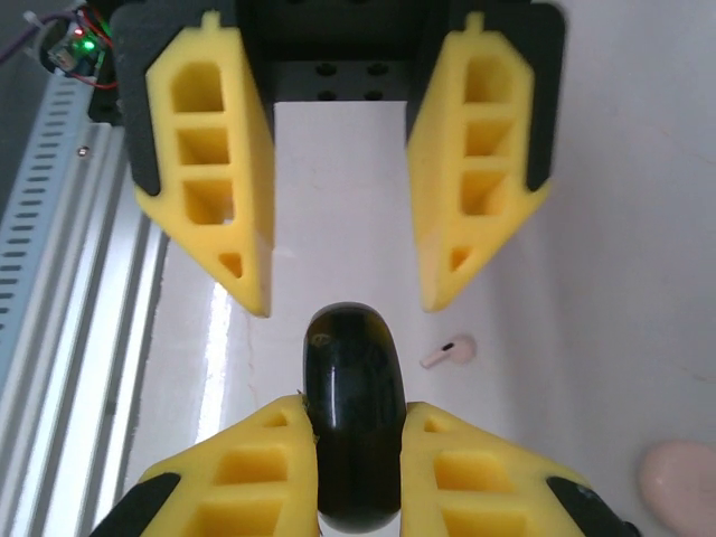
| tool tip to the black charging case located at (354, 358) | 2.2 cm. |
